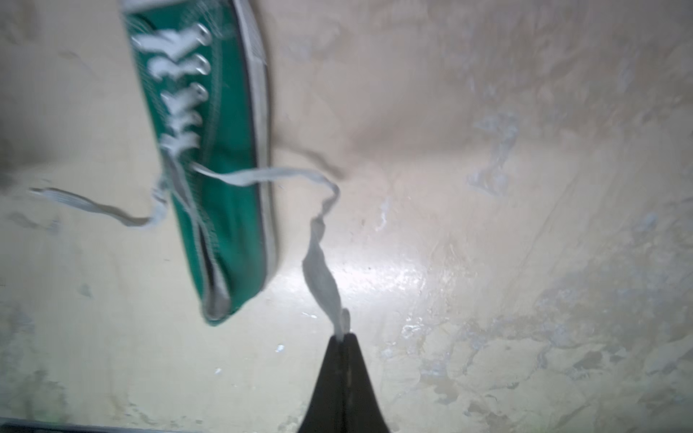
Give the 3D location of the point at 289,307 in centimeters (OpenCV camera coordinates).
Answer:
(-5.1, 8.5, 23.5)

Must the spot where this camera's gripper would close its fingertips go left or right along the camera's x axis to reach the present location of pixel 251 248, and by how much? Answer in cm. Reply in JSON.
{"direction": "left", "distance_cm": 7.0}

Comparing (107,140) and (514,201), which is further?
(107,140)

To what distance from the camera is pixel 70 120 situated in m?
0.227

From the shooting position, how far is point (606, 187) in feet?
0.580

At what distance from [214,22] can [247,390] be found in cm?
31.4

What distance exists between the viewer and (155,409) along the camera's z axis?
289 mm

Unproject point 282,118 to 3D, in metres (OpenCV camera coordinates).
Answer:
(-0.049, -0.072, 0.199)

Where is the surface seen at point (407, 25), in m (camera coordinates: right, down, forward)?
(0.046, -0.126, 0.173)

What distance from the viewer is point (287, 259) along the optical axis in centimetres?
22.4

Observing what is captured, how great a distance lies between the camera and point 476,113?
0.179 meters

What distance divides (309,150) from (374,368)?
0.657 feet

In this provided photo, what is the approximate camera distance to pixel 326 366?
7.6cm

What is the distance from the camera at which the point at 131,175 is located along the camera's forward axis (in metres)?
0.230

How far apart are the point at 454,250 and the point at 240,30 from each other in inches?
8.68

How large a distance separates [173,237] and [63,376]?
254 millimetres

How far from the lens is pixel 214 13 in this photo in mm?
158

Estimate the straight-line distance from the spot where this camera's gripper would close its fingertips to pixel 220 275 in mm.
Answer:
119

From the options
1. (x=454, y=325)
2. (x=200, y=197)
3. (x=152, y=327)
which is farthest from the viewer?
(x=152, y=327)

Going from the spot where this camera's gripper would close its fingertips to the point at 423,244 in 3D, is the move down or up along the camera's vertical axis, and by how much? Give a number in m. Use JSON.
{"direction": "up", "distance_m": 0.027}

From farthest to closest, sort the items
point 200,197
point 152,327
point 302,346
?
point 152,327, point 302,346, point 200,197

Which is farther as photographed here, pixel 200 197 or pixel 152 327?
pixel 152 327

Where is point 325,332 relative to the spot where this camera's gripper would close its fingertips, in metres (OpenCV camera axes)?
(-0.016, 0.056, 0.140)

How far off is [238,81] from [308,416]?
0.608 feet

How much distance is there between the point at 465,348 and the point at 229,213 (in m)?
0.227

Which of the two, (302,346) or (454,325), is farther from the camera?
(302,346)

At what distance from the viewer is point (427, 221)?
0.200 meters
